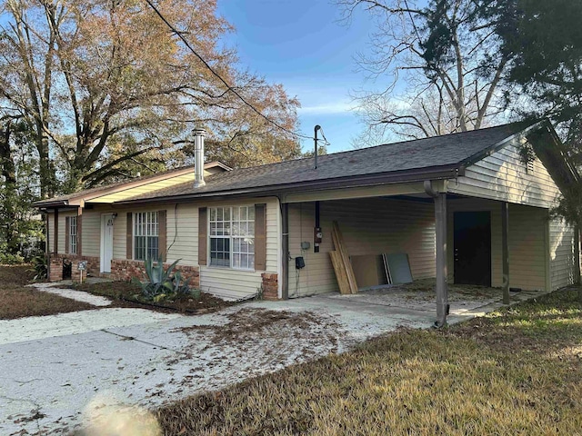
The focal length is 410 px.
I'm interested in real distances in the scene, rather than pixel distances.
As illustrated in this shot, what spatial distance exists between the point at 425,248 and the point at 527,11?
6869 mm

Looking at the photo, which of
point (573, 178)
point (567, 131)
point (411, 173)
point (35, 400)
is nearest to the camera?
point (35, 400)

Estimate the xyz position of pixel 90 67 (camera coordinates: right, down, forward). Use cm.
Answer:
(-869, -652, 1766)

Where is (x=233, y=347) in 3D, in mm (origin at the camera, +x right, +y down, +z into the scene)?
(-728, 1633, 5133)

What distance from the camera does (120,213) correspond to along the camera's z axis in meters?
12.6

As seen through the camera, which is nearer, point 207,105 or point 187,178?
point 187,178

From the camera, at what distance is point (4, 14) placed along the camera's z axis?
18.6 meters

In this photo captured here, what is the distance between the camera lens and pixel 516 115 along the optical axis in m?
8.19

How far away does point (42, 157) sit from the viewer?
20047 millimetres

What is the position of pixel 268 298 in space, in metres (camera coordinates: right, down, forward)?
(-0.46, 1.65, 8.35)

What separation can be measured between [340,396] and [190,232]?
7.34 meters

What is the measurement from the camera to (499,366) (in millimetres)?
4211

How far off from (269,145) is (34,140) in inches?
466

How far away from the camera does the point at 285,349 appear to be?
5.04 metres

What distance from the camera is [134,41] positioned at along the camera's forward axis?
1753cm

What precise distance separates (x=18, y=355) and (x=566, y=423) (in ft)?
18.4

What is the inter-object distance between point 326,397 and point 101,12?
2055cm

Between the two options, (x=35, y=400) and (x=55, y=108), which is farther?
(x=55, y=108)

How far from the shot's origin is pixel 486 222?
34.4 feet

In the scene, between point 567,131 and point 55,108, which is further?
point 55,108

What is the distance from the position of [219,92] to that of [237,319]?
53.1 ft

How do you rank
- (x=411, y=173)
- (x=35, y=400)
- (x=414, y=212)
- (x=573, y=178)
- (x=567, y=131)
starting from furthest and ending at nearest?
(x=414, y=212) > (x=573, y=178) > (x=567, y=131) > (x=411, y=173) > (x=35, y=400)

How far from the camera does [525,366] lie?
4195mm
